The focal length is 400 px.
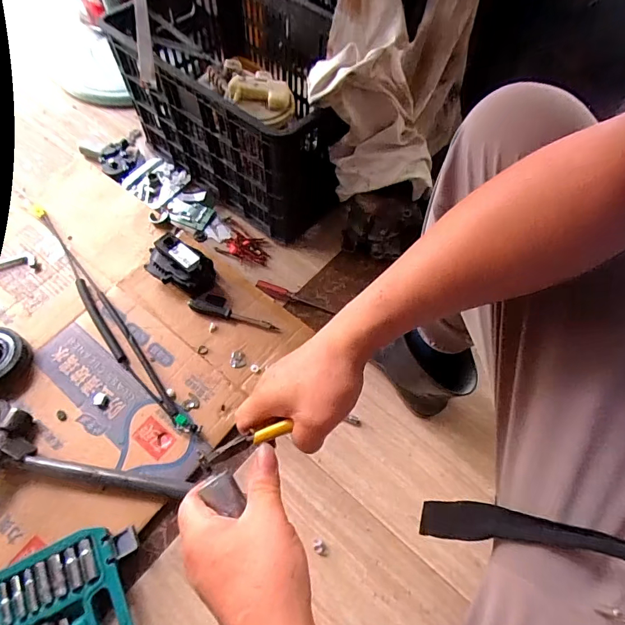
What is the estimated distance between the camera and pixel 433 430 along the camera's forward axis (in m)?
0.696

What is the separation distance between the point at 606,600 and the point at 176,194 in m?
0.937

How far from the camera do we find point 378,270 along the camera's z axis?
841mm

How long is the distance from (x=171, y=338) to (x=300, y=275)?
282mm

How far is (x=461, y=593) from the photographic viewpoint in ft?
1.899

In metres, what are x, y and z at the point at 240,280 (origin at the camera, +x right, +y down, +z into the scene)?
(-0.143, -0.063, 0.804)

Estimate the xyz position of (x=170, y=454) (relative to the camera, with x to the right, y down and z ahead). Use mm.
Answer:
(-227, 227, 647)

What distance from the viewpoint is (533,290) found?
293 mm

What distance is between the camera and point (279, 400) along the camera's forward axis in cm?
30.9

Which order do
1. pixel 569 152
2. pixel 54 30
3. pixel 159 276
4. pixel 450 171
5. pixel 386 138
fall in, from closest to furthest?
pixel 569 152, pixel 450 171, pixel 386 138, pixel 159 276, pixel 54 30

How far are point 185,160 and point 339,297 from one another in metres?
0.464

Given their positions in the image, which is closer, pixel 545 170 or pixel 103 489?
pixel 545 170

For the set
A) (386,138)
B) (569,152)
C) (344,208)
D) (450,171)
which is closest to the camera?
(569,152)

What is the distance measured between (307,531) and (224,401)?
0.241 metres

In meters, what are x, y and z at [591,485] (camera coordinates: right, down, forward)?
(0.204, 0.126, 0.296)

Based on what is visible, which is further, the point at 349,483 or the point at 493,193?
the point at 349,483

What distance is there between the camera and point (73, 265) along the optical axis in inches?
31.74

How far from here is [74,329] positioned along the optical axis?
2.447 ft

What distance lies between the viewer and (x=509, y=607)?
10.96 inches

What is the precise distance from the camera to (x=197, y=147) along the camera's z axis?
2.702ft

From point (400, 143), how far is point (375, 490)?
57.6cm

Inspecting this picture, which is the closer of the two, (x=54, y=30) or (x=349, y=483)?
(x=349, y=483)

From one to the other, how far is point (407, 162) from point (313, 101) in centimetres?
18.9
